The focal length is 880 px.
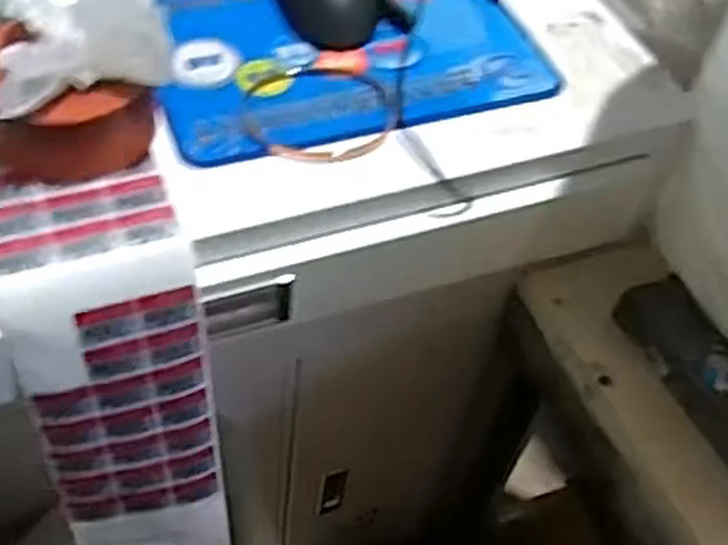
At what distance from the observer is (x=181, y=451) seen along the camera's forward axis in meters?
0.564

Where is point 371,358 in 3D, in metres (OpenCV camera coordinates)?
(0.005, 0.068, 0.683)

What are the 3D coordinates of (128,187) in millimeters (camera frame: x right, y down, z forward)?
(-137, -48, 504)

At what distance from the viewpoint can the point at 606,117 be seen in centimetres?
58.5

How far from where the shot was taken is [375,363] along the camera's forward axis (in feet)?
2.257

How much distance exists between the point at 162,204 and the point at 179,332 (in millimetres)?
74

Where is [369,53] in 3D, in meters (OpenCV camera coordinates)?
(0.001, -0.141, 0.599)

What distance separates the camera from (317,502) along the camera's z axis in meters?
0.811

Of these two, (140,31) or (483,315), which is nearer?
(140,31)

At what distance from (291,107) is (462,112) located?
0.356 feet

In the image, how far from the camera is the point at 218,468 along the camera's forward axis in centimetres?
58.8

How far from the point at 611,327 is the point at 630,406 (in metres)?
0.063

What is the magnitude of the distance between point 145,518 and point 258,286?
20.0cm

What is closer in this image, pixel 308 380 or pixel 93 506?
pixel 93 506

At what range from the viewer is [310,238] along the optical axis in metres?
0.522

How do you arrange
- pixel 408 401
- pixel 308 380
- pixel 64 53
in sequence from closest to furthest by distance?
pixel 64 53
pixel 308 380
pixel 408 401

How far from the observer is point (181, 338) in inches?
20.19

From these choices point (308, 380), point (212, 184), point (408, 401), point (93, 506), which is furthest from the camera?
point (408, 401)

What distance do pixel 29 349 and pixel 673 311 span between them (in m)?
0.416

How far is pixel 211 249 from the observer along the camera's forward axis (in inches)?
19.55

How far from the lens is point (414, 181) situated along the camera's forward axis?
535 millimetres

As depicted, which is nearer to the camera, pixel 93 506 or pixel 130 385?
pixel 130 385

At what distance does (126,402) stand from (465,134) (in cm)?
26.3
